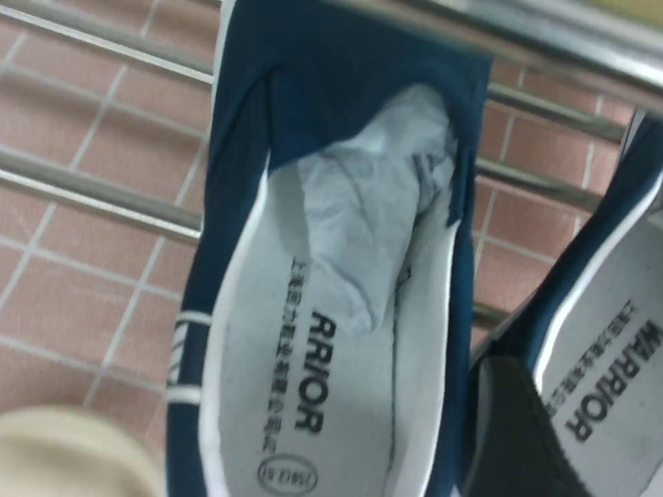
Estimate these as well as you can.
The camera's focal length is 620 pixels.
- camera-to-point at (157, 76) distance: 31 cm
- camera depth of the point at (204, 308): 15 cm
- camera-to-point at (331, 75) distance: 18 cm
- depth at the point at (155, 132): 30 cm
- closer: the point at (49, 455) or the point at (398, 272): the point at (398, 272)
- the point at (13, 308) z-depth: 27 cm
- the point at (157, 76) / the point at (13, 308) distance: 13 cm
